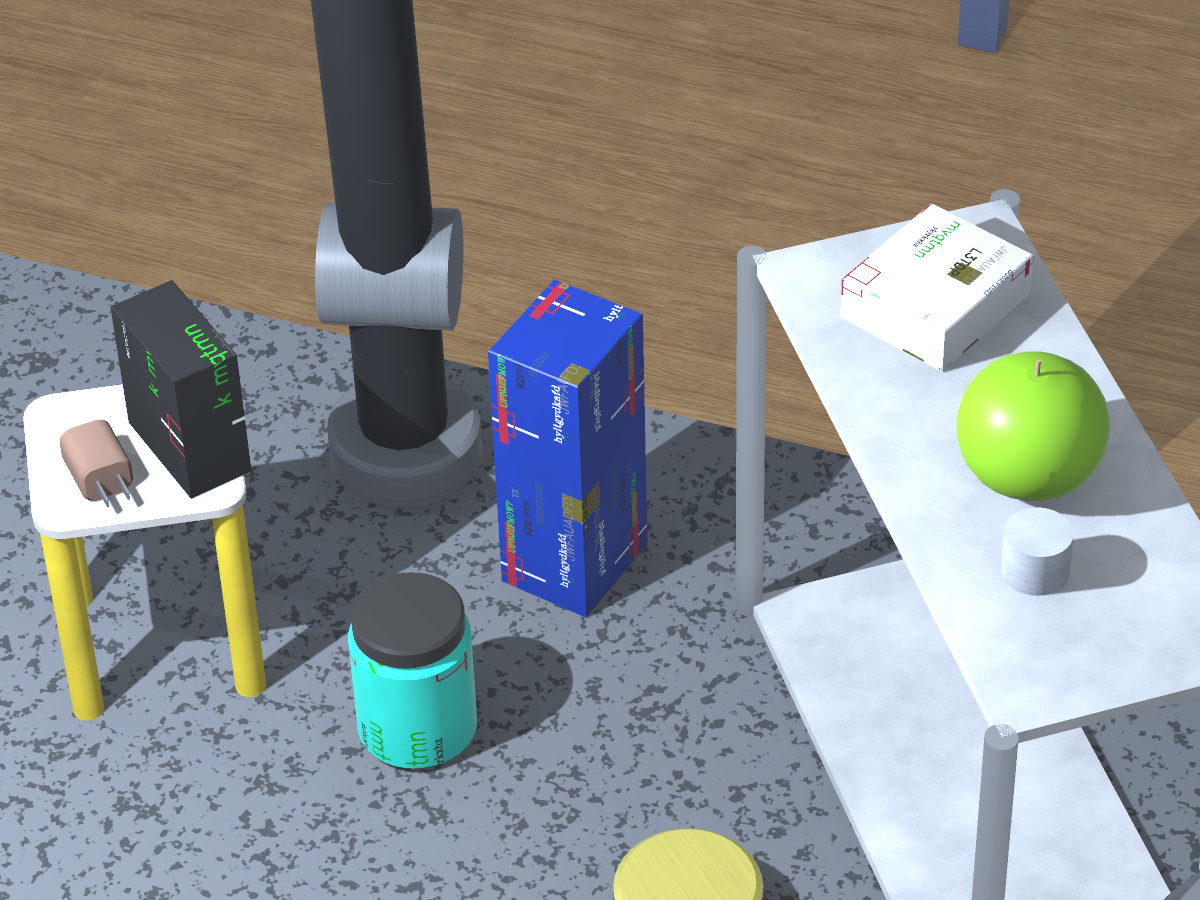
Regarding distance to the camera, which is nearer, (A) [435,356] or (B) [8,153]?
(A) [435,356]

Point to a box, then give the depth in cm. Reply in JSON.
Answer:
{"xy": [936, 286], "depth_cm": 198.6}

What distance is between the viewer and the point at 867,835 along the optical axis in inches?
83.17

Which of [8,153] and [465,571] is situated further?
[8,153]

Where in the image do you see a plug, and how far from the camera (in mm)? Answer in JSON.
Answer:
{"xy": [96, 460], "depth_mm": 2084}

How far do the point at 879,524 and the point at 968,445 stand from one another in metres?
0.425

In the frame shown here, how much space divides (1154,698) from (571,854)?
440mm

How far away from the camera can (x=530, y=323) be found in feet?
7.063

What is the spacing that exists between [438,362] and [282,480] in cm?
14.2

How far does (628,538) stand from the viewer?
7.428 ft

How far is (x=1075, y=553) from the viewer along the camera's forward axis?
1.881 metres

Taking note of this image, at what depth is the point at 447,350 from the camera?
3.402 m

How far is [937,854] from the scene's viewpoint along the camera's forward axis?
6.894ft

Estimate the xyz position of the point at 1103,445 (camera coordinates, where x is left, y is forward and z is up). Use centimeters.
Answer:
(-26.0, 188.0, 0.2)

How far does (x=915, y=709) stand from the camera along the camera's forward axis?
218.1 cm

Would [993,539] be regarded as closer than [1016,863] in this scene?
Yes

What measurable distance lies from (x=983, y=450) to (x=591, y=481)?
36.9 cm

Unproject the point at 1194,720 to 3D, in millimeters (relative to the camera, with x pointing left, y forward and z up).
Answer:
(-357, 2181, -162)

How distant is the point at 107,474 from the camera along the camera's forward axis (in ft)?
6.851
